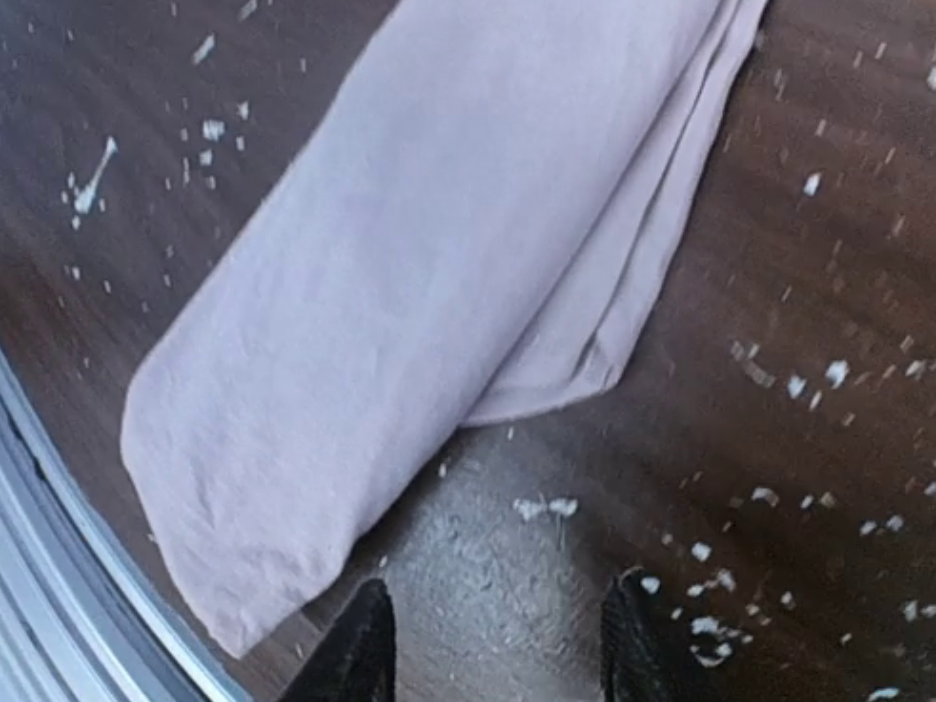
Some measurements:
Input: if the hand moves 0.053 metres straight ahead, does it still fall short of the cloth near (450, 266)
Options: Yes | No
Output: Yes
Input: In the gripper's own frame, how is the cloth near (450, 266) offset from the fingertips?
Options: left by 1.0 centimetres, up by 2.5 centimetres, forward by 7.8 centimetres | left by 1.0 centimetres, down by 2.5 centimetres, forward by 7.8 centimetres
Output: left by 1.0 centimetres, up by 2.5 centimetres, forward by 7.8 centimetres
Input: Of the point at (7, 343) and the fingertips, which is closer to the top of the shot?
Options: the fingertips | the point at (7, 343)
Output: the point at (7, 343)
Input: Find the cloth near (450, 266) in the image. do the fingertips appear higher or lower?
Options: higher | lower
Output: lower
